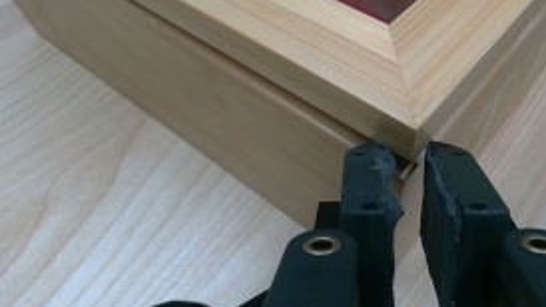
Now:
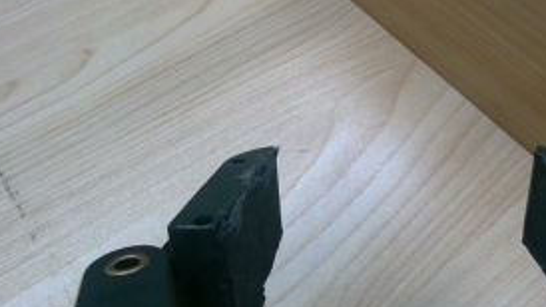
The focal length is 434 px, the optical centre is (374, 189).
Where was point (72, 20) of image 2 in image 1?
out of view
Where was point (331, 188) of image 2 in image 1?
[35, 280]
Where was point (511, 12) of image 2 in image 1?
[161, 69]
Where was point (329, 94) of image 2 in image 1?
[45, 175]
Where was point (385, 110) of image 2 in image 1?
[106, 180]
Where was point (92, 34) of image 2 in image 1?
out of view
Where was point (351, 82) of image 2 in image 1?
[72, 157]
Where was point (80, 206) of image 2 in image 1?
out of view
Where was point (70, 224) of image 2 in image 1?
out of view
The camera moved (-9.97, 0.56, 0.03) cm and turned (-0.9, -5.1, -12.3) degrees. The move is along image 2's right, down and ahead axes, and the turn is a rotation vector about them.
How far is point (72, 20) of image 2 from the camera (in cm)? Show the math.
In image 1: out of view, so can't triangulate
Estimated depth ≈ 20.7 cm
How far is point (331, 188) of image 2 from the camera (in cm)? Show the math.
In image 1: (35, 280)
Lens distortion: small
Corrected for the turn = (35, 280) rotated by (0.9, 5.1, 12.3) degrees = (84, 202)
Parallax in x = 84 − 331 = -247 px
Pixels from centre = 84 − 374 = -290 px
Depth = (focal length × move right − pixels from centre × move ahead) / parallax = (434 × (-9.97) − (-290) × 0.03) / (-247) = (-4326.98 − (-8.7)) / (-247) = -4318.28 / (-247) = 17.5 cm
